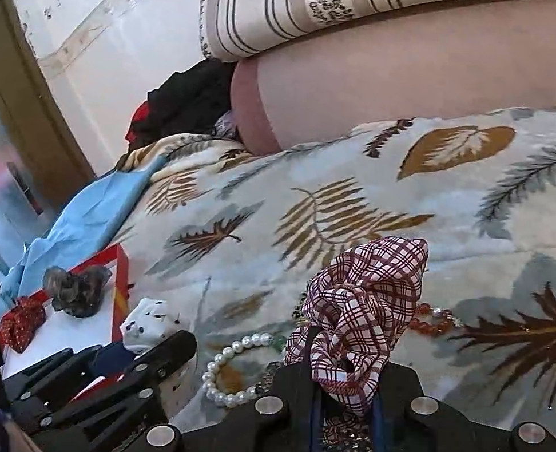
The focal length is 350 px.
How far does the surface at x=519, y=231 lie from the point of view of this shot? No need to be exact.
23 cm.

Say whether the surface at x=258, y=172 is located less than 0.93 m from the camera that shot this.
Yes

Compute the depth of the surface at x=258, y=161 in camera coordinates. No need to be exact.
Roughly 61 cm.

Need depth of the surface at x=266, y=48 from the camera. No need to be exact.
It's roughly 59 cm from the lens.

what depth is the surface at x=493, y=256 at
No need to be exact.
23 cm, roughly.

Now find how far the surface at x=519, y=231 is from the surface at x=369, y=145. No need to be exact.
That's roughly 28 cm.

